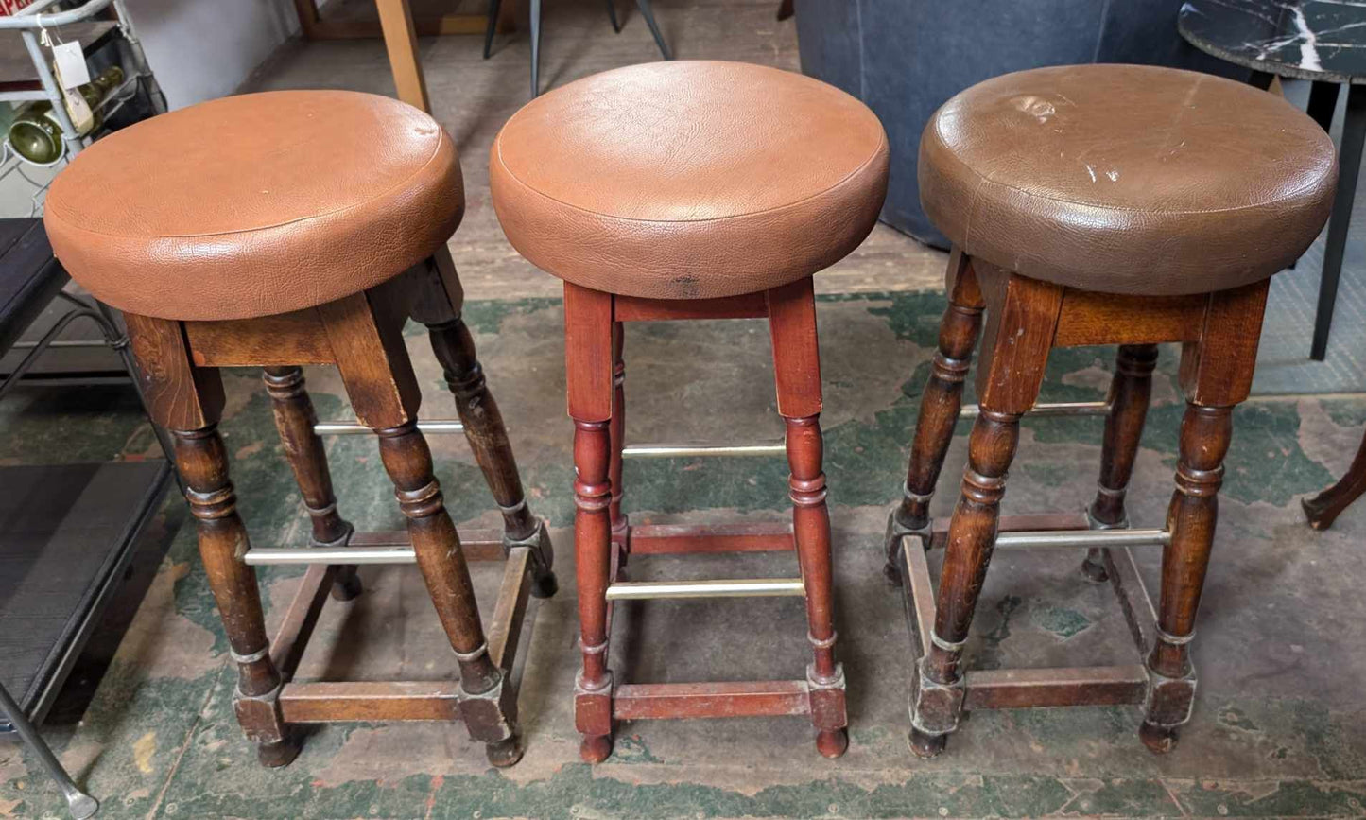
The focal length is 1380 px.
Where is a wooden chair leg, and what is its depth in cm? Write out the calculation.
Location: (984, 490)
Opposite edges: (926, 756), (1028, 280)
Apparent span = √((1028 − 926)² + (756 − 280)²) = 487 px
Physical span ≈ 53.7 cm
Depth = focal length × physical span / apparent span = 1380 × 53.7 / 487 = 152.2 cm
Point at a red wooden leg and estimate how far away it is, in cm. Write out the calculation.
Location: (809, 500)
Opposite edges: (788, 287), (834, 755)
Apparent span = √((834 − 788)² + (755 − 287)²) = 470 px
Physical span ≈ 52.6 cm
Depth = focal length × physical span / apparent span = 1380 × 52.6 / 470 = 154.4 cm
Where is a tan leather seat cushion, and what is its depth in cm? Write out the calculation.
Location: (257, 202)
Opposite edges: (48, 235), (458, 174)
Apparent span = √((458 − 48)² + (235 − 174)²) = 415 px
Physical span ≈ 41.2 cm
Depth = focal length × physical span / apparent span = 1380 × 41.2 / 415 = 137.0 cm
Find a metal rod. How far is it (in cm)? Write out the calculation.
Location: (705, 588)
Opposite edges: (607, 590), (804, 586)
Apparent span = √((804 − 607)² + (590 − 586)²) = 197 px
Physical span ≈ 23.7 cm
Depth = focal length × physical span / apparent span = 1380 × 23.7 / 197 = 166.0 cm
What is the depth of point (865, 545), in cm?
207.4
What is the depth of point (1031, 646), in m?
1.891
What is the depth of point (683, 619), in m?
1.959
